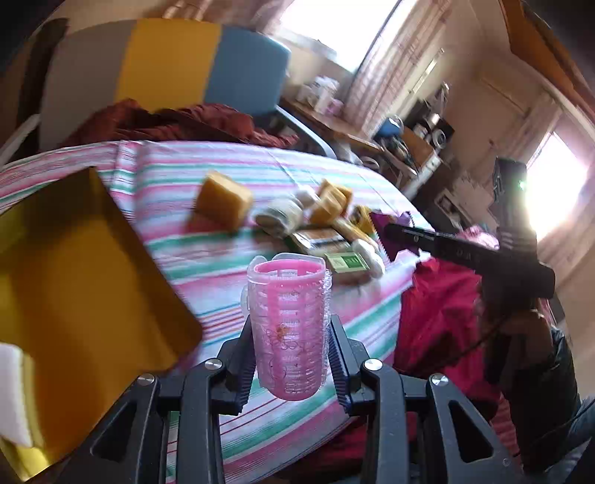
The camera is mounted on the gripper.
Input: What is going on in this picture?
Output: A gripper holds a pink, see-through cylindrical object over a table with a striped cloth and assorted small items, while a person on the right holds another gripper device.
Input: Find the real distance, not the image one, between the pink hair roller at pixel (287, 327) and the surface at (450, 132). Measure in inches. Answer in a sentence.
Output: The distance is about 119.2 in.
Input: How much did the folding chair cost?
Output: The photo can't tell us what the chair cost.
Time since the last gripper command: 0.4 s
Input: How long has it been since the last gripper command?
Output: 0.4 s
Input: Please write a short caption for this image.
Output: Two grippers at work over a cluttered table with a striped cloth.
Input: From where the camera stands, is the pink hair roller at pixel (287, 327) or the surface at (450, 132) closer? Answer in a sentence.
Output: The pink hair roller at pixel (287, 327) is closer.
